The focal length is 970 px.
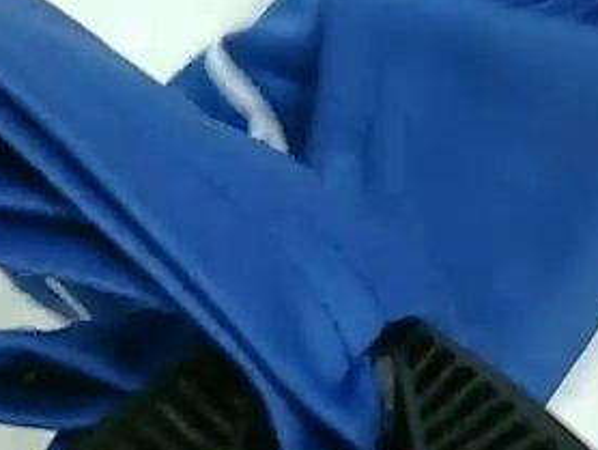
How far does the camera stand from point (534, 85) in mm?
201

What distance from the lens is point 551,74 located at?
0.656 feet

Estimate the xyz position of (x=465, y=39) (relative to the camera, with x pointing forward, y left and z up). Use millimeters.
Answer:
(202, -35, 39)

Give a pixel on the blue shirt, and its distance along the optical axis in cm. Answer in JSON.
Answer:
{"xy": [497, 104], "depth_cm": 20.3}

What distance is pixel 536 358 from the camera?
213 millimetres

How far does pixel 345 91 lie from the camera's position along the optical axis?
0.671 feet

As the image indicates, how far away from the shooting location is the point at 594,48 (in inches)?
7.80

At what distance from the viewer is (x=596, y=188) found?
0.668 ft

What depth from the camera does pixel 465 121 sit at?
0.204 m

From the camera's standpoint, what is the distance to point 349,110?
205mm
